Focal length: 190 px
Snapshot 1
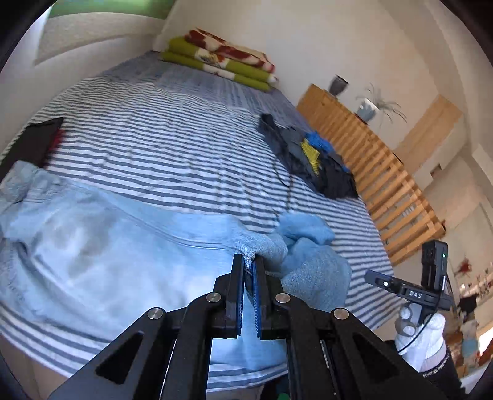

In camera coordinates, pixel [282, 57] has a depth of 1315mm.
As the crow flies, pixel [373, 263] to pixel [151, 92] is 1040mm.
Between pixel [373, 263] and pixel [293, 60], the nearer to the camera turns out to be pixel [373, 263].
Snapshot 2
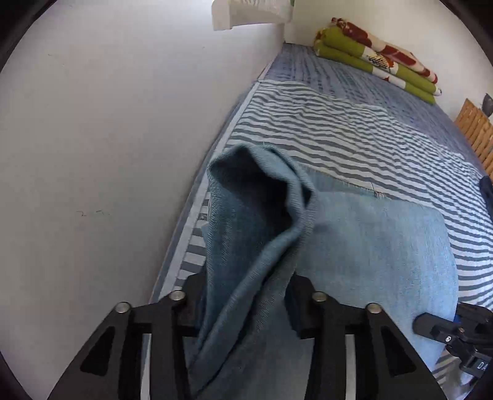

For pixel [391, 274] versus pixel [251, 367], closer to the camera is pixel [251, 367].
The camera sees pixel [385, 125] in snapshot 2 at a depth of 422mm.
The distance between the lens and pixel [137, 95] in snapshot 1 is 529mm.
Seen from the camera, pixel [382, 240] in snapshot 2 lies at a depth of 194mm.
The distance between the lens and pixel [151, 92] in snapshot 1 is 578mm.
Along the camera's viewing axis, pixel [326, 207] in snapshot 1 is 589mm out.
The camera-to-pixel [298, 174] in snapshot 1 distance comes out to 618mm.
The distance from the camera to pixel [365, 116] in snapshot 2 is 436mm.
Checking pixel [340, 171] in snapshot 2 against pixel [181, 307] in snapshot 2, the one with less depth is pixel [181, 307] in snapshot 2.
